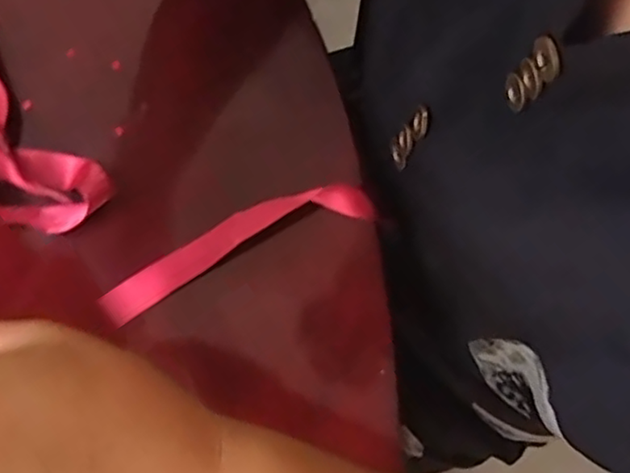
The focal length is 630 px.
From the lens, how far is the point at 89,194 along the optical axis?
360 millimetres

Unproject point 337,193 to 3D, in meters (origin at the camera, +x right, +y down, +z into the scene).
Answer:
(0.013, -0.024, 0.356)

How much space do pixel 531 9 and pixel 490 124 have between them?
0.142 ft

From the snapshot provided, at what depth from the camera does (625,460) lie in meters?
0.226

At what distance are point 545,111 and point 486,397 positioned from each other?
0.334 metres

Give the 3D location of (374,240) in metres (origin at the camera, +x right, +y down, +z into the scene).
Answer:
(0.035, 0.003, 0.370)

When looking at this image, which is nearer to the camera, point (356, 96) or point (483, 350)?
point (483, 350)

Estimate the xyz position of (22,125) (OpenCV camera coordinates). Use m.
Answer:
(-0.176, -0.067, 0.391)

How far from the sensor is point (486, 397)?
501 millimetres

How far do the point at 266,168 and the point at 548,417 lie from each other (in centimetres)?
24.3

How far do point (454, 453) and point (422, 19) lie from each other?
45.9cm

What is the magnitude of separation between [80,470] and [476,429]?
42.7 cm

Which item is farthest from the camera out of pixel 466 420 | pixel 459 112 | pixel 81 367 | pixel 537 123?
pixel 466 420

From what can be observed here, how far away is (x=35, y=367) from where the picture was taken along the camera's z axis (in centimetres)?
18.9

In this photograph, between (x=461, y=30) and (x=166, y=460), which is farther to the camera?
(x=461, y=30)

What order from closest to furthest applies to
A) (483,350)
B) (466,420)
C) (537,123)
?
(537,123)
(483,350)
(466,420)

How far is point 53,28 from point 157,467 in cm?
28.9

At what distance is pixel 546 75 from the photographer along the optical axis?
0.668 feet

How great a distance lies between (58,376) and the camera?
190 mm

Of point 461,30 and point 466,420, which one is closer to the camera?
point 461,30

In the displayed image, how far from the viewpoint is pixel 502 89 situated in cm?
23.9

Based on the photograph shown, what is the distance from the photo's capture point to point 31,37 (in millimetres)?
379
